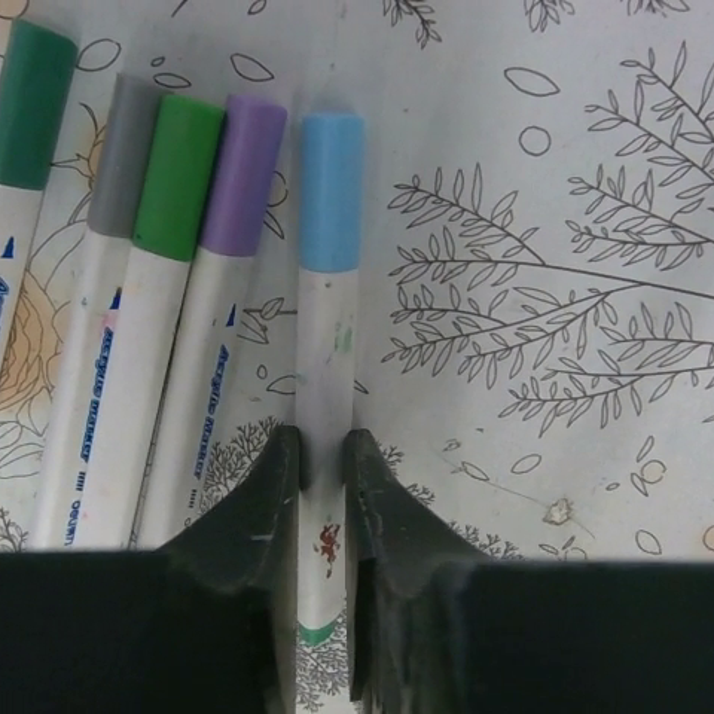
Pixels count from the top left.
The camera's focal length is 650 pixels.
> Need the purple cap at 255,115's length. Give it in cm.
3.0 centimeters
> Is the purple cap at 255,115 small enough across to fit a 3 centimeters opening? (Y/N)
Y
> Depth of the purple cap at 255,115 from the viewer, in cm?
12.3 centimeters
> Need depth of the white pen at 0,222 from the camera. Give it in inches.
5.1 inches
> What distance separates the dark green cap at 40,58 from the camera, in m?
0.123 meters
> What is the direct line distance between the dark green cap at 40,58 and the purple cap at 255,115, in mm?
43 millimeters
